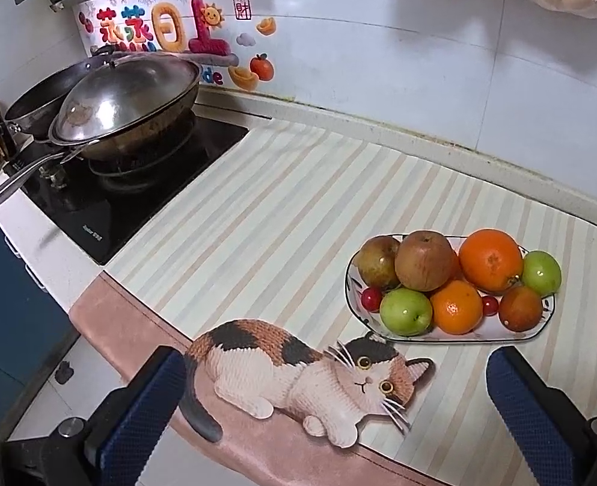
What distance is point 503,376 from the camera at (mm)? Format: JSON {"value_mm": 93}
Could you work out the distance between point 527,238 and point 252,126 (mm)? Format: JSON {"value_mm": 577}
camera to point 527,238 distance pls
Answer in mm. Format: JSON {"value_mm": 489}
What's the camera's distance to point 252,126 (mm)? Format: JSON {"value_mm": 756}
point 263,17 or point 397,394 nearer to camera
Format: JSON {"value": "point 397,394"}
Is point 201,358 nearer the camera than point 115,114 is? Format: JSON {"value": true}
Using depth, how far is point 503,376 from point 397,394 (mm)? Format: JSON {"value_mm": 314}
